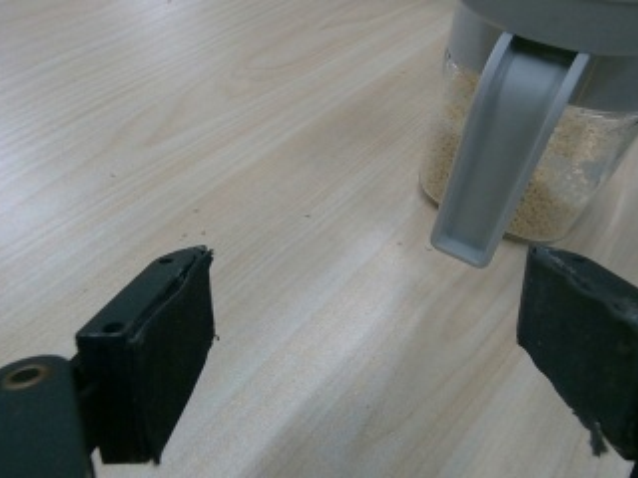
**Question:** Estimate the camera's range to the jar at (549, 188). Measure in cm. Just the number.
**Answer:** 15.7

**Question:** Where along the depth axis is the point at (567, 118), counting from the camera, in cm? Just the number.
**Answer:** 13.4

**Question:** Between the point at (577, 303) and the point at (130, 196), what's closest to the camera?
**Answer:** point at (577, 303)

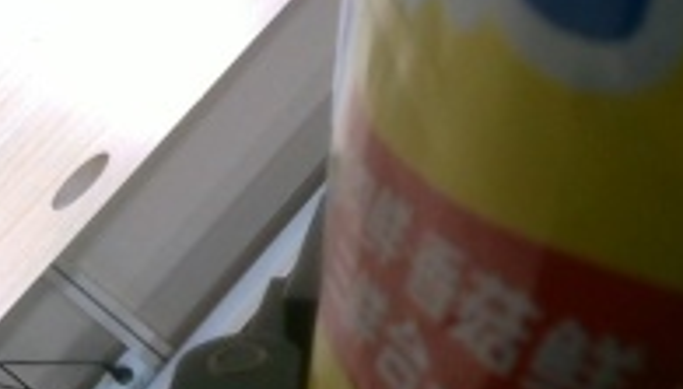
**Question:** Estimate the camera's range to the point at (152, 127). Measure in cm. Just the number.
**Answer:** 50.0

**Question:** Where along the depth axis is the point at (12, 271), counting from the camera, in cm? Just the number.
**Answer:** 46.0

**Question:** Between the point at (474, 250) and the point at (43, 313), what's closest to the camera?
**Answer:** point at (474, 250)

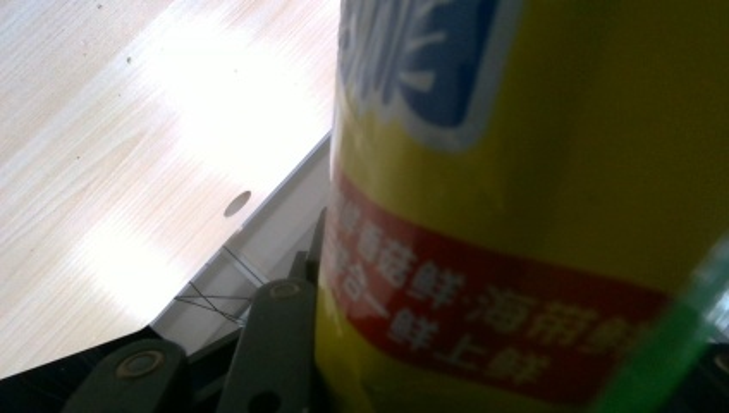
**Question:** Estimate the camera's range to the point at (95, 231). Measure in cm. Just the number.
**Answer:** 27.1

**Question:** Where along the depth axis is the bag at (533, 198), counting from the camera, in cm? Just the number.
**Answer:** 4.8

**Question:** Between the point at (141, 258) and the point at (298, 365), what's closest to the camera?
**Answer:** point at (298, 365)

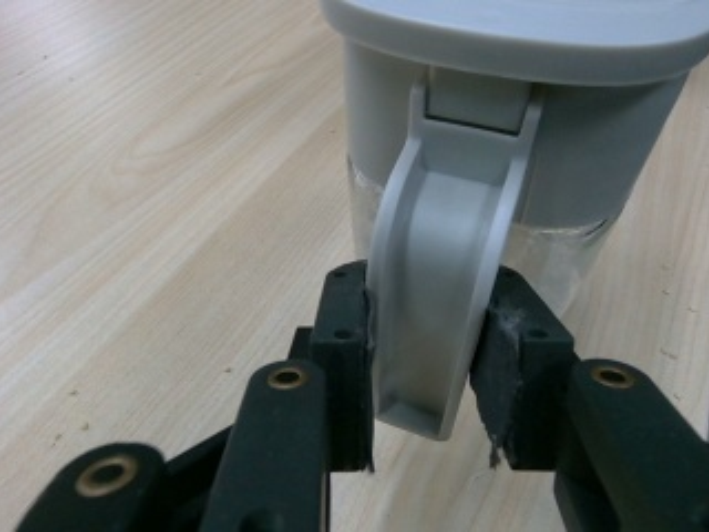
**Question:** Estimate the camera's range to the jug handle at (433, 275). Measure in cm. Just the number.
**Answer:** 8.3

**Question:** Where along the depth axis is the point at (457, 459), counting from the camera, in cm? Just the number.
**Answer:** 14.4

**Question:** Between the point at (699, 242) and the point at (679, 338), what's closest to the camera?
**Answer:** point at (679, 338)

